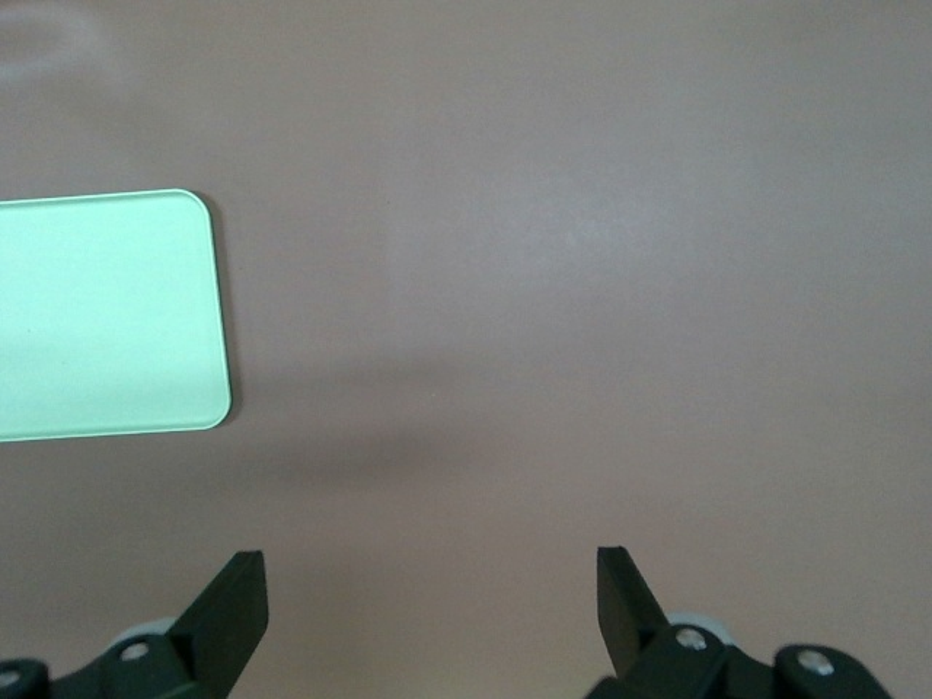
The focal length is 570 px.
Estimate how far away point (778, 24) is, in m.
0.581
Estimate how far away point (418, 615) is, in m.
0.671
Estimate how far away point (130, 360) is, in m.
0.632
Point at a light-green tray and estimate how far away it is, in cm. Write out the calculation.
Location: (111, 324)
Edges: (101, 195), (116, 433)
Span in the image = √((116 - 101)² + (433 - 195)²) = 238 px
Actual span ≈ 26.8 cm
Depth = focal length × actual span / span in the image = 570 × 26.8 / 238 = 64.2 cm
